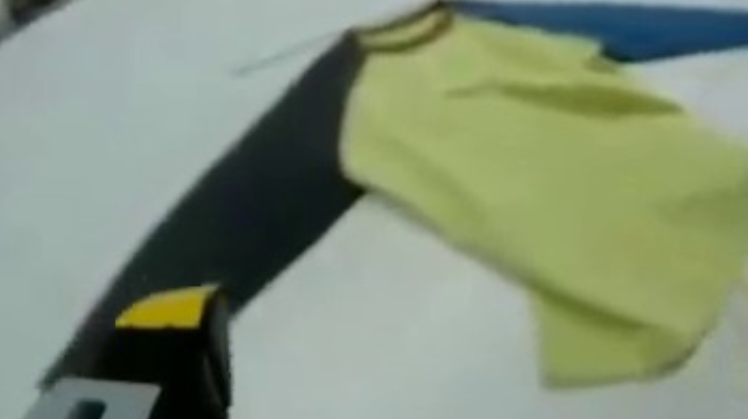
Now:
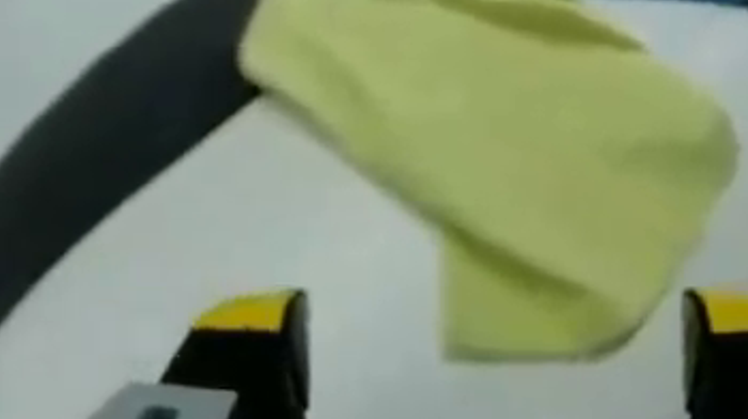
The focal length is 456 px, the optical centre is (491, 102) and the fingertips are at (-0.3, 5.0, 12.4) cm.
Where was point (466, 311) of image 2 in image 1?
[555, 351]
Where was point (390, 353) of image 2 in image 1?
[494, 392]
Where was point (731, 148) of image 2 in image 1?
out of view
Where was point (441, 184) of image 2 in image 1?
[526, 254]
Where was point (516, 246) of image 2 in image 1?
[591, 296]
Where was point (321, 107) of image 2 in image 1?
[419, 201]
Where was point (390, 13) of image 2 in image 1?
[464, 110]
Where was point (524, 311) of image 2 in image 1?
[602, 344]
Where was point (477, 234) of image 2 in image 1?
[559, 290]
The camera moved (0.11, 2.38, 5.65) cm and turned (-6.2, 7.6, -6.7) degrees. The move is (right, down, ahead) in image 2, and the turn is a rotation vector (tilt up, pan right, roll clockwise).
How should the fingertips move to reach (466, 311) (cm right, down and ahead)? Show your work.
In image 1: (555, 351)
Lens distortion: too large to triangulate
Depth by eye ~ 18.9 cm
Right of the camera ~ -1.1 cm
Down from the camera ~ 9.4 cm
Offset = (right, down, depth) - fingertips = (-1.1, 9.4, 18.9) - (-0.3, 5.0, 12.4) = (-0.8, 4.4, 6.5) cm
Between the fingers? no
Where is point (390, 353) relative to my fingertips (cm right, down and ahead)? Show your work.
In image 1: (494, 392)
Lens distortion: too large to triangulate
Depth by eye ~ 17.1 cm
Right of the camera ~ -4.4 cm
Down from the camera ~ 10.8 cm
Offset = (right, down, depth) - fingertips = (-4.4, 10.8, 17.1) - (-0.3, 5.0, 12.4) = (-4.1, 5.8, 4.7) cm
Between the fingers? no
